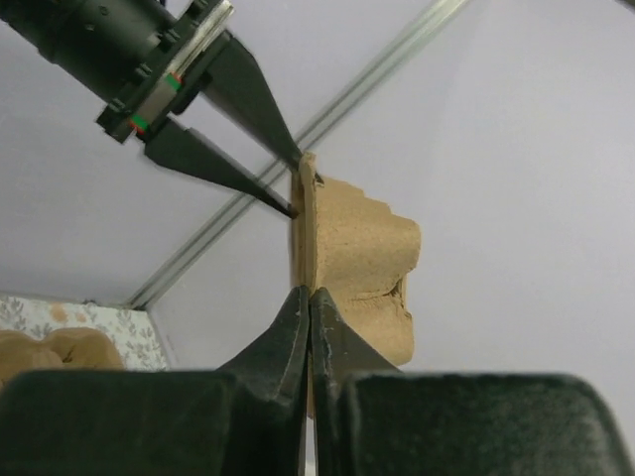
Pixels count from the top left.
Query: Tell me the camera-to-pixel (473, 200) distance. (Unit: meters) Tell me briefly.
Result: The camera sees pixel (473, 200) at a depth of 0.628 m.
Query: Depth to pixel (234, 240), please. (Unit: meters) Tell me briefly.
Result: The distance from the camera to pixel (234, 240) is 0.823 m.
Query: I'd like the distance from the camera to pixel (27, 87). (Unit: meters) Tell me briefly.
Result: Looking through the camera, pixel (27, 87) is about 0.477 m away.
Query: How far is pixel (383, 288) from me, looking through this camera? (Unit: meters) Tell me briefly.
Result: The distance from the camera to pixel (383, 288) is 0.180 m.
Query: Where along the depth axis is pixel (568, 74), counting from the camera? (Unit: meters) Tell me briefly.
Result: Pixel (568, 74) sits 0.608 m from the camera.
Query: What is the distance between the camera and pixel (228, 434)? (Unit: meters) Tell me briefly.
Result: Looking through the camera, pixel (228, 434) is about 0.031 m away.
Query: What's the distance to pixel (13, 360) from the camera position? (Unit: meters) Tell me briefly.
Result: In this image, the depth of pixel (13, 360) is roughly 0.509 m.
